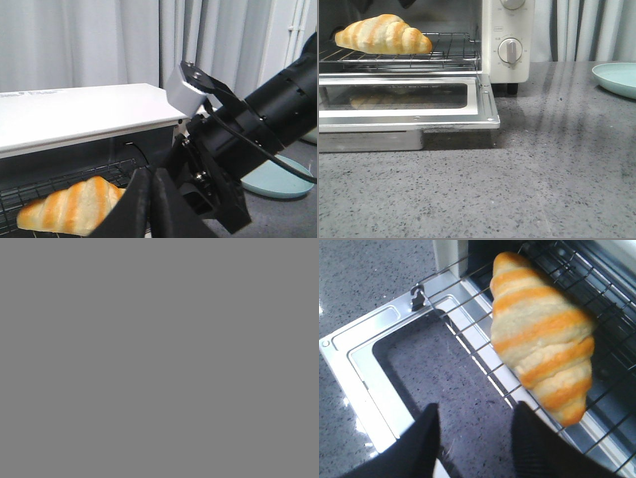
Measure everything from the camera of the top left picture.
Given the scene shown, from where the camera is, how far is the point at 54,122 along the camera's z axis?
32.7 cm

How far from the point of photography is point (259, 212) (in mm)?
520

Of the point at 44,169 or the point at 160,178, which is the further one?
the point at 44,169

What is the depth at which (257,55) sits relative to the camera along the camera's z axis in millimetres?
990

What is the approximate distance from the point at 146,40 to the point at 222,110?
1.750 ft

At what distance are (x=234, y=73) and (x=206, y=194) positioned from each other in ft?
2.475

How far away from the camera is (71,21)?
612 millimetres

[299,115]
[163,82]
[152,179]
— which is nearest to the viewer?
[152,179]

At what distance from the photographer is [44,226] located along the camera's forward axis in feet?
1.118

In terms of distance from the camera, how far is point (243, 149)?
0.789 ft

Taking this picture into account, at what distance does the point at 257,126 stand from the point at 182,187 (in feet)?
0.283

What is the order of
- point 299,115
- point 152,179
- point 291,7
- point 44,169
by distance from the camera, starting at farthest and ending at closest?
point 291,7
point 44,169
point 299,115
point 152,179

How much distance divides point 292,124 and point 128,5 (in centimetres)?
57.8

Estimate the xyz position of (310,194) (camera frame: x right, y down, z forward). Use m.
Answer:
(0.305, 0.151, 0.577)

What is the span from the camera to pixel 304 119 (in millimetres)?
227

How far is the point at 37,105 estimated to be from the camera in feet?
1.273

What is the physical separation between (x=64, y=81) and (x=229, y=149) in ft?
1.618

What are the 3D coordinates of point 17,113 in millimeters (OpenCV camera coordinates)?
(-180, -7, 354)

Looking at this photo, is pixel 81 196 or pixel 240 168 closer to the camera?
pixel 240 168

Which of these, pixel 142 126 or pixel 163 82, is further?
pixel 163 82

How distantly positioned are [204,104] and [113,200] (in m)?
0.187

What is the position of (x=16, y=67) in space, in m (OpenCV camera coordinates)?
(-0.294, -0.107, 0.569)

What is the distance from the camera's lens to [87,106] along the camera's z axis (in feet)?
1.299
